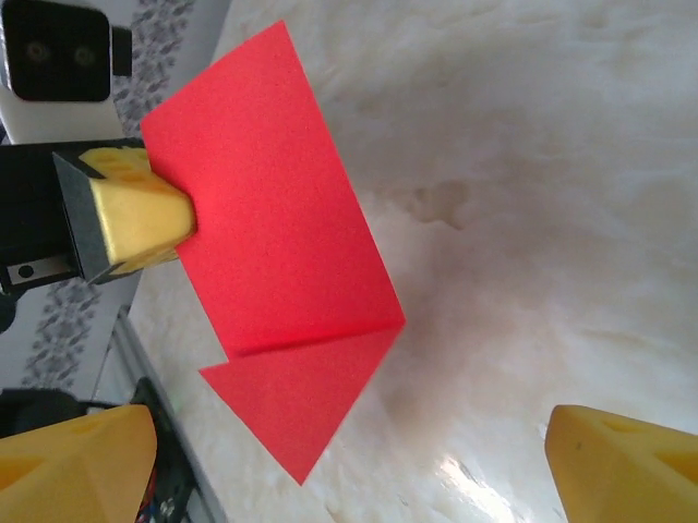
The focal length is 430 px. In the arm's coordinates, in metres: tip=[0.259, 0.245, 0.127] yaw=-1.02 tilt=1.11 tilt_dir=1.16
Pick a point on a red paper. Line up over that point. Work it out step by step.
Red paper: at (281, 260)
Spot straight below the gripper: (576, 428)
Error right in the picture ≈ -0.046 m
Error up in the picture ≈ 0.055 m
Picture right, in the arm's axes = (cos(yaw), sin(yaw)) = (cos(-1.02), sin(-1.02)) = (0.523, -0.852)
Picture up, in the arm's axes = (-sin(yaw), cos(yaw)) = (0.852, 0.523)
Move = error right × picture right + error up × picture up = -0.046 × (0.523, -0.852) + 0.055 × (0.852, 0.523) = (0.023, 0.068) m
New position = tip + move = (0.259, 0.245) + (0.023, 0.068) = (0.282, 0.313) m
Distance to move = √(0.023² + 0.068²) = 0.072 m
Already lined up (within 0.02 m)? 0.072 ≥ 0.02, so no
